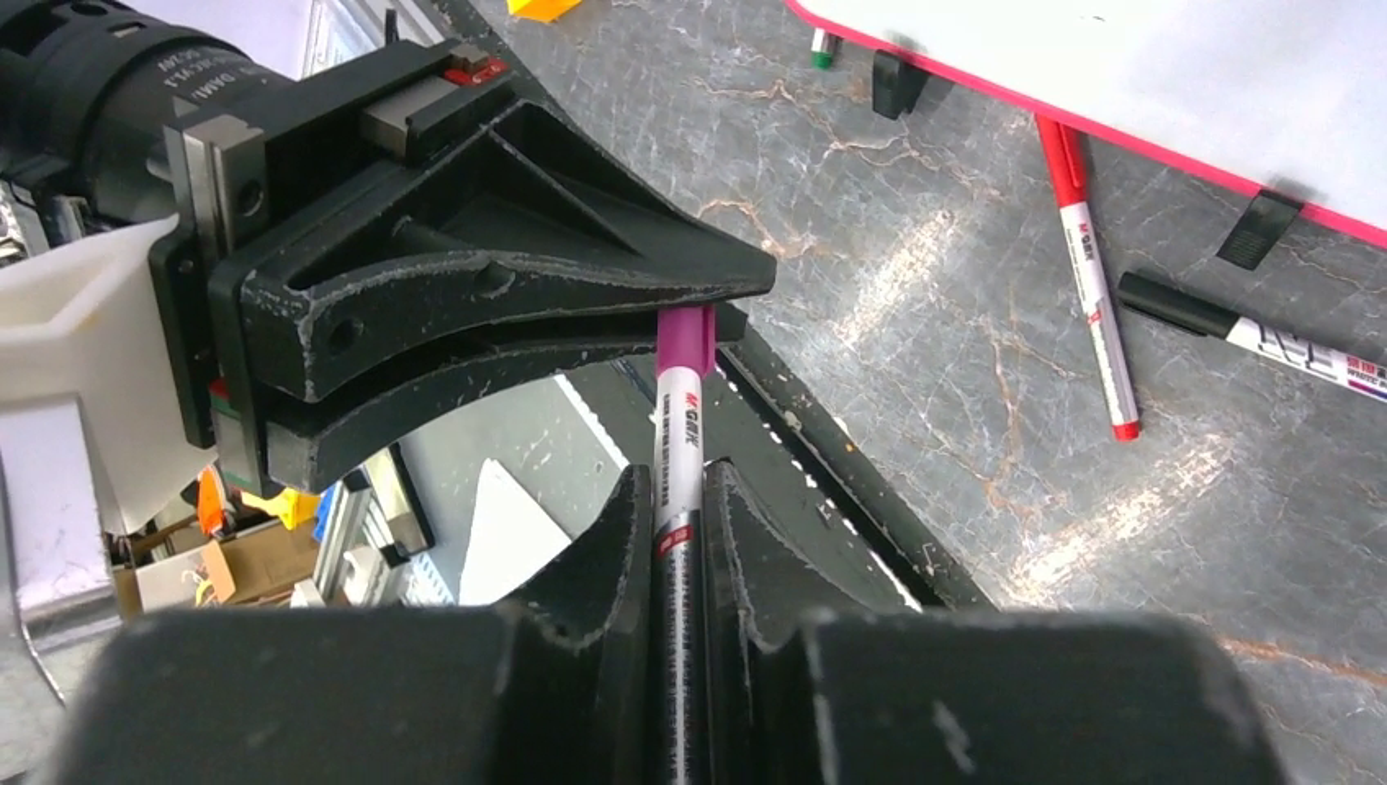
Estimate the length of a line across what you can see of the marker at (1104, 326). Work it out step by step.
Physical size ≈ 13.3 cm
Edges: (1054, 121), (1132, 438)
Apparent size = √((1132 − 1054)² + (438 − 121)²) = 326 px
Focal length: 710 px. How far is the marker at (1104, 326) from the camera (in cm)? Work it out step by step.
Distance = focal length × physical size ÷ apparent size = 710 × 13.3 ÷ 326 = 29.0 cm
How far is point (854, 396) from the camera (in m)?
0.38
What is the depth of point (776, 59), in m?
0.37
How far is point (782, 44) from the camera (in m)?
0.37
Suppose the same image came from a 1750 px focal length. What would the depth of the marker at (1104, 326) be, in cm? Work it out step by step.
Distance = focal length × physical size ÷ apparent size = 1750 × 13.3 ÷ 326 = 71.4 cm
